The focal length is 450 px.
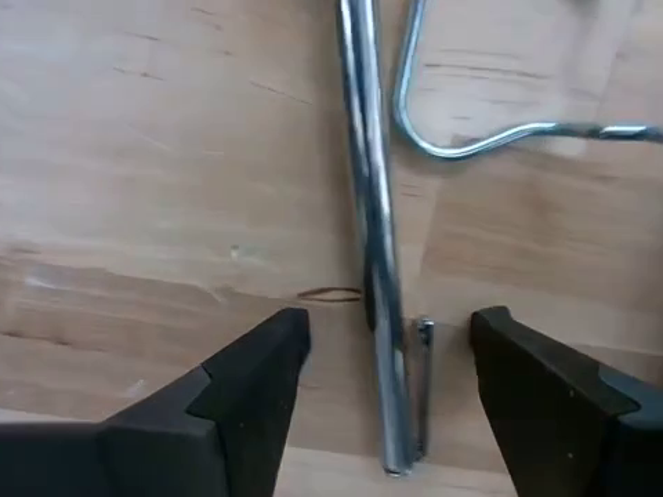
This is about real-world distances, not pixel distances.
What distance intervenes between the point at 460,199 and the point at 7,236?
0.308ft

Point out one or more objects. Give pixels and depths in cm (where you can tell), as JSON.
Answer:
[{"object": "shiny metal rod", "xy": [372, 207], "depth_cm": 8.8}, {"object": "bent wire hook", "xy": [514, 131]}]

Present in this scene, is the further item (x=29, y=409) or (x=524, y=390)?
(x=29, y=409)

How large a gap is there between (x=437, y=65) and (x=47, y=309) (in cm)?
9.7

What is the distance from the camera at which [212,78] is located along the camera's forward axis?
8.4cm

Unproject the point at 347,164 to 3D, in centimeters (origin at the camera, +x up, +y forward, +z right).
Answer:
(1.7, 9.0, 0.3)

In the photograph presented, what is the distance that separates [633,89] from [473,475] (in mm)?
98

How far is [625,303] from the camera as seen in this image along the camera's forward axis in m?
0.098

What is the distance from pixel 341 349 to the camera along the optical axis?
0.104m

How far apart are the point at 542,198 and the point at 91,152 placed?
90 mm

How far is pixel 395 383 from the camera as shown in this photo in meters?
0.100

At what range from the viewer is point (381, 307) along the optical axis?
95mm

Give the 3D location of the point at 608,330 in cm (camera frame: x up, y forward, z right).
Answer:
(-1.9, 10.0, 6.3)

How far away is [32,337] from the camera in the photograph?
3.99 inches

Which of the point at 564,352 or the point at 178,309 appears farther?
the point at 178,309

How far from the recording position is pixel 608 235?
0.093m

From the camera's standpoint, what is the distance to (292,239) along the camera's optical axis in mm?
95
